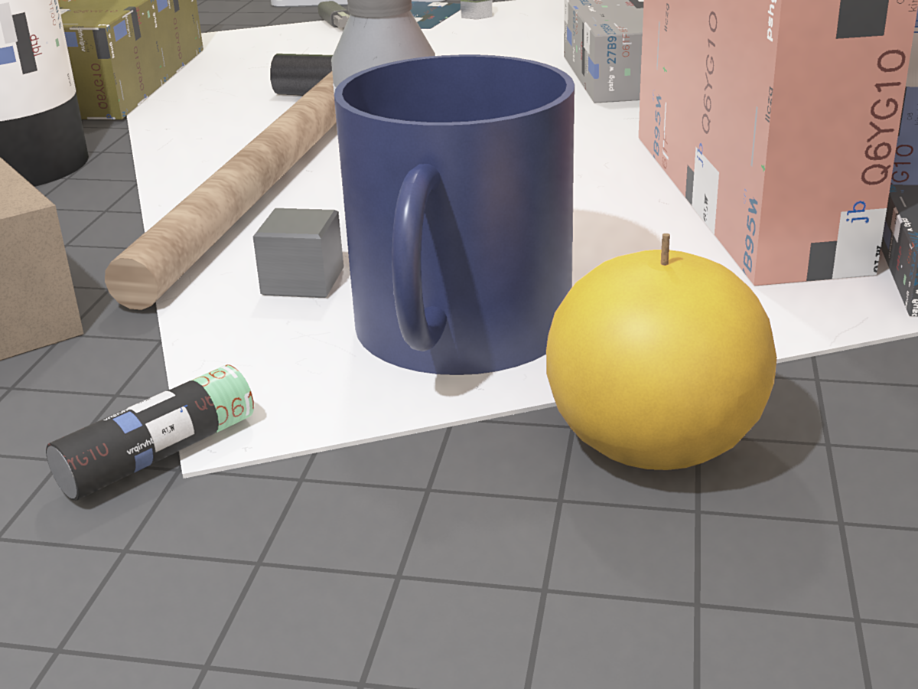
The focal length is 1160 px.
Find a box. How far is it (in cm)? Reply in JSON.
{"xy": [605, 47], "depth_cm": 72.2}
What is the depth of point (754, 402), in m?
0.364
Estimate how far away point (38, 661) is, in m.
0.323
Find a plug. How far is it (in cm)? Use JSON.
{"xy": [333, 14], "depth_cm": 93.2}
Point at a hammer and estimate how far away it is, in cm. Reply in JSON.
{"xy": [229, 185], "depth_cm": 57.0}
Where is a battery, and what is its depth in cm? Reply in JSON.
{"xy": [148, 431], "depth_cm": 39.0}
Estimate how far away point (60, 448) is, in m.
0.375
